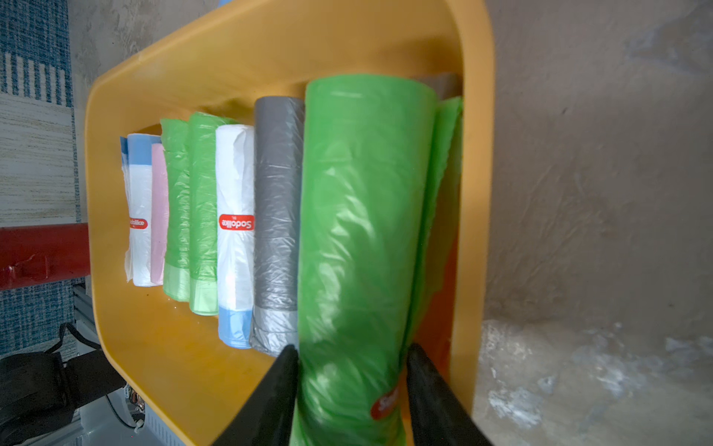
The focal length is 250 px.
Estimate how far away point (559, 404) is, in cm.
12.4
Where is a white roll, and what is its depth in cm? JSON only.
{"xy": [234, 136], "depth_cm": 16.9}
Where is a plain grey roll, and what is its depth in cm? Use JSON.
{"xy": [278, 112], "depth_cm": 14.9}
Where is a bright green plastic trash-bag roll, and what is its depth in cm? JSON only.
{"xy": [370, 115], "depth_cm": 7.7}
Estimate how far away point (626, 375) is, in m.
0.11
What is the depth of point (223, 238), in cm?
17.9
